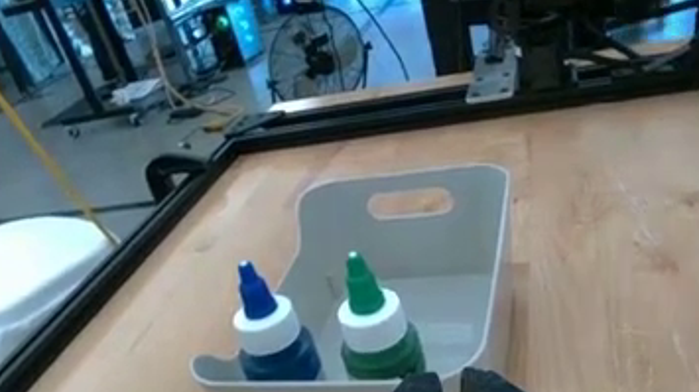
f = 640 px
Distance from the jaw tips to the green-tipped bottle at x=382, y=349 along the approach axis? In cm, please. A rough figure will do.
14 cm.

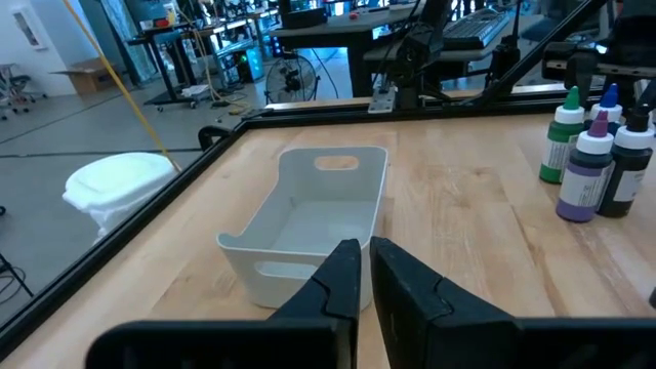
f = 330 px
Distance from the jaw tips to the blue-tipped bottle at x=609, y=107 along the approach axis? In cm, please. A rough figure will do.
28 cm.

